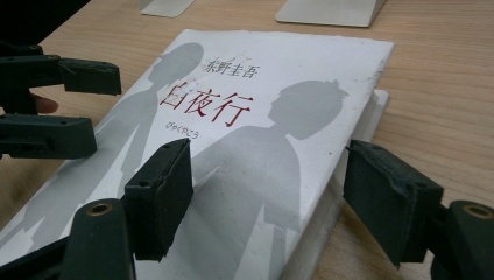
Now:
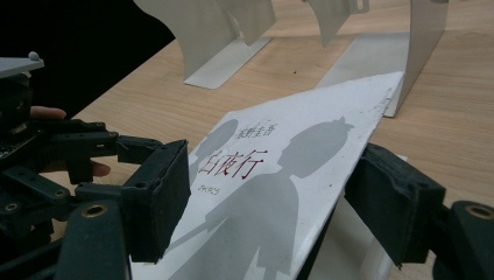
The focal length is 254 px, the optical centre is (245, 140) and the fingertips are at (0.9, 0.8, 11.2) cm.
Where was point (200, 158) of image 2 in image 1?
[157, 85]
